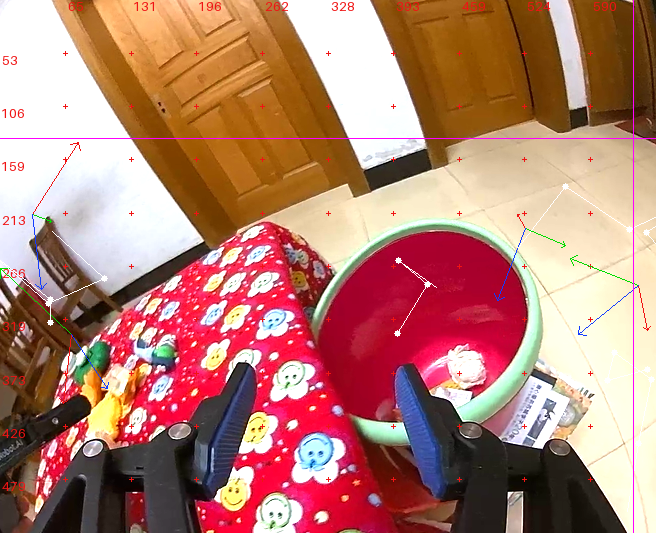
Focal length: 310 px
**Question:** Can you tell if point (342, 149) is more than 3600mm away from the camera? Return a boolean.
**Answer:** False

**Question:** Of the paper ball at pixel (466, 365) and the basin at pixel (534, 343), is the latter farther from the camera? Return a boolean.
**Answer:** False

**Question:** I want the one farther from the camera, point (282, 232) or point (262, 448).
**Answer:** Point (282, 232)

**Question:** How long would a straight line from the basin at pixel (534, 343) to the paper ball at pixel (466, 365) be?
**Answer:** 229mm

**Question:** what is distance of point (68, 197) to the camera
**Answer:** 1443mm

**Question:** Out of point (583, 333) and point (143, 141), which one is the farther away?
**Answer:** Point (143, 141)

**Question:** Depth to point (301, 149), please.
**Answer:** 1652mm

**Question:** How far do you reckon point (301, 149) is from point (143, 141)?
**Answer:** 870mm

